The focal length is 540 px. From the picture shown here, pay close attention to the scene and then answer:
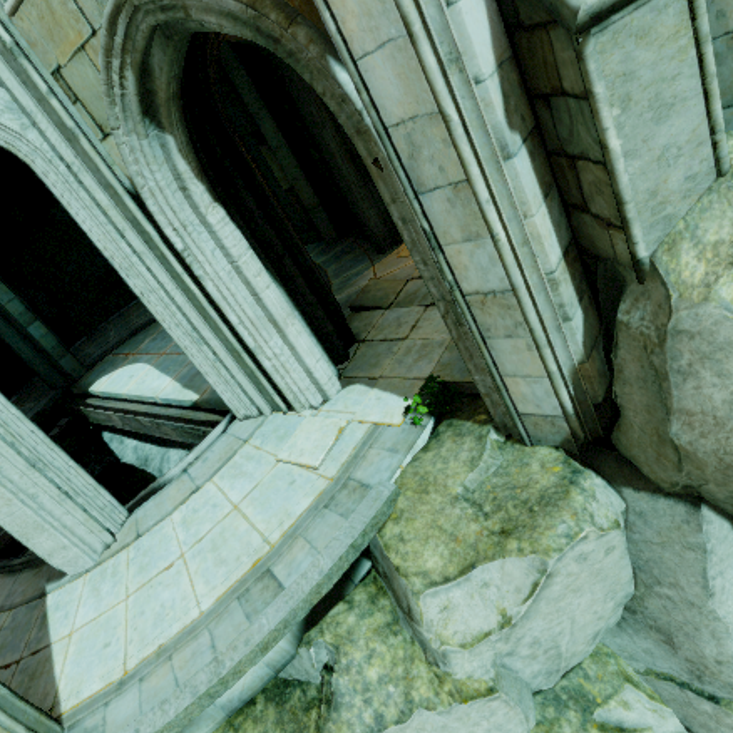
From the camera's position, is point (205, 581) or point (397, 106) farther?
point (205, 581)

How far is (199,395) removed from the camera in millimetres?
9873

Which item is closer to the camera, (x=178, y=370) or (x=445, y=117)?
(x=445, y=117)

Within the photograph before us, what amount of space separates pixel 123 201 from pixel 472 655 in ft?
19.7

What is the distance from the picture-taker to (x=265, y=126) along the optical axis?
436 inches

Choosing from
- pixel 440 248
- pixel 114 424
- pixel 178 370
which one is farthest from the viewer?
pixel 114 424

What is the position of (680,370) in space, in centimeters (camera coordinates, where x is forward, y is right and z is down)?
(381, 205, 2)

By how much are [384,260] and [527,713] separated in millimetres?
7532

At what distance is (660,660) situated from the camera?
215 inches

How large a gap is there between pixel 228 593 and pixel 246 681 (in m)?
0.86

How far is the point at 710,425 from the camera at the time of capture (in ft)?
12.5

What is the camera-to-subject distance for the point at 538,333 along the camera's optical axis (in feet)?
14.6

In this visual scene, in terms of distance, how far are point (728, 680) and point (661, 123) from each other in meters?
4.65

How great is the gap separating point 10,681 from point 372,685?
4.60 m

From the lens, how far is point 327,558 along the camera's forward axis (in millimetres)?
5358

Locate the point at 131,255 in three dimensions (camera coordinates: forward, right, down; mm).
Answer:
(6630, -3071, -1448)

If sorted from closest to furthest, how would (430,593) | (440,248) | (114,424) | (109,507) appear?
(440,248) < (430,593) < (109,507) < (114,424)

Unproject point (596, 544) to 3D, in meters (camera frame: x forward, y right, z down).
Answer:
(4.69, 1.86, 1.47)

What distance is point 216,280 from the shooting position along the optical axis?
21.3 feet

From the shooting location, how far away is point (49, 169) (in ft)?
19.6

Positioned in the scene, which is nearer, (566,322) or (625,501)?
(566,322)

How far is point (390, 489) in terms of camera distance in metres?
5.68

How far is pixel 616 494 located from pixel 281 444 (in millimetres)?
4102
